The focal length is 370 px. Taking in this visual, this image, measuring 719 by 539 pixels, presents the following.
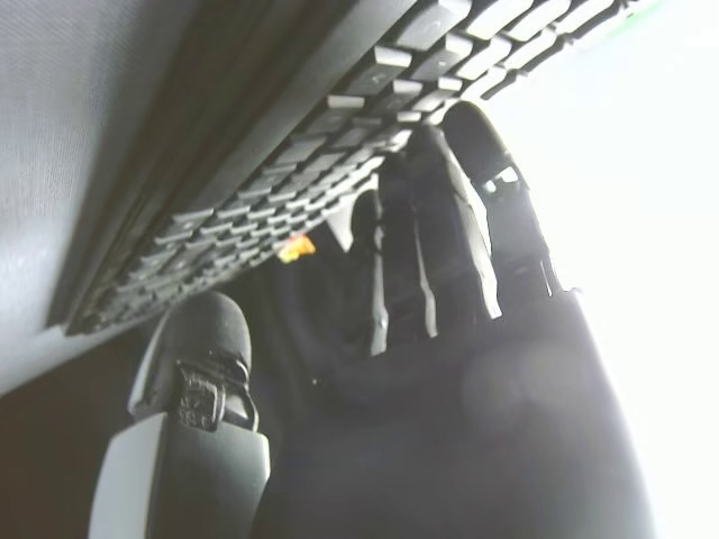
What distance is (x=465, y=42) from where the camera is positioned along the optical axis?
99 mm

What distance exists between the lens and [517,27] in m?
0.10
